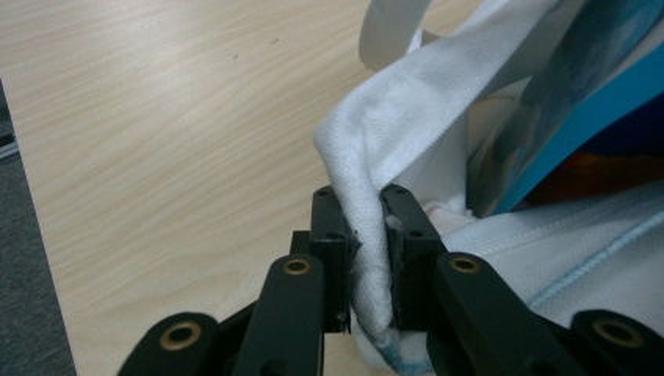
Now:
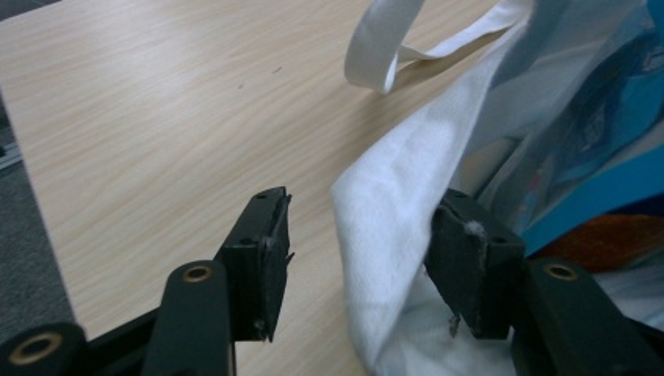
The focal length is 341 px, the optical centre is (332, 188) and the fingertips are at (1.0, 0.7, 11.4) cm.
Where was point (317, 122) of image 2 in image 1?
[311, 92]
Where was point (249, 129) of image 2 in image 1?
[242, 97]
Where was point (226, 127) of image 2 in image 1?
[218, 95]
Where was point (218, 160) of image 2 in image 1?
[209, 126]
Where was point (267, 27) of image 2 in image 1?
[266, 1]
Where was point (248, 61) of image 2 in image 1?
[245, 33]
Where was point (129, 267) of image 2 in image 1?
[110, 228]
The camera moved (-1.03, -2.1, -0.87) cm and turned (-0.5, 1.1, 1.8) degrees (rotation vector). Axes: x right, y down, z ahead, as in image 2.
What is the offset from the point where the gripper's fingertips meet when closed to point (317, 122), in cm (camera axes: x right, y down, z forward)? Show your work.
In image 1: (311, 92)
Lens distortion: small
Without the rotation = (311, 92) rotated by (0.5, -1.1, -1.8) degrees = (301, 89)
Parallax in y = 89 − 122 = -33 px
Pixels from centre = 89 − 188 = -99 px
Depth = (focal length × move down − pixels from centre × move ahead) / parallax = (341 × (-2.1) − (-99) × (-0.87)) / (-33) = (-716.1 − 86.13) / (-33) = -802.23 / (-33) = 24.3 cm
Right of the camera = (x − centre x) × depth / focal length = (317 − 332) × 24.3 / 341 = -1.1 cm
Down from the camera = (y − centre y) × depth / focal length = (122 − 188) × 24.3 / 341 = -4.7 cm
From the fingertips = (right, down, depth) − fingertips = (-1.1, -4.7, 24.3) − (1.0, 0.7, 11.4) = (-2.1, -5.4, 12.9) cm
Between the fingers? no
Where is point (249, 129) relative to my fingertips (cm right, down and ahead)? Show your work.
In image 1: (242, 97)
Lens distortion: small
Without the rotation = (242, 97) rotated by (0.5, -1.1, -1.8) degrees = (232, 96)
Parallax in y = 96 − 129 = -33 px
Pixels from centre = 96 − 188 = -92 px
Depth = (focal length × move down − pixels from centre × move ahead) / parallax = (341 × (-2.1) − (-92) × (-0.87)) / (-33) = (-716.1 − 80.04) / (-33) = -796.14 / (-33) = 24.1 cm
Right of the camera = (x − centre x) × depth / focal length = (249 − 332) × 24.1 / 341 = -5.9 cm
Down from the camera = (y − centre y) × depth / focal length = (129 − 188) × 24.1 / 341 = -4.2 cm
From the fingertips = (right, down, depth) − fingertips = (-5.9, -4.2, 24.1) − (1.0, 0.7, 11.4) = (-6.9, -4.9, 12.7) cm
Between the fingers? no
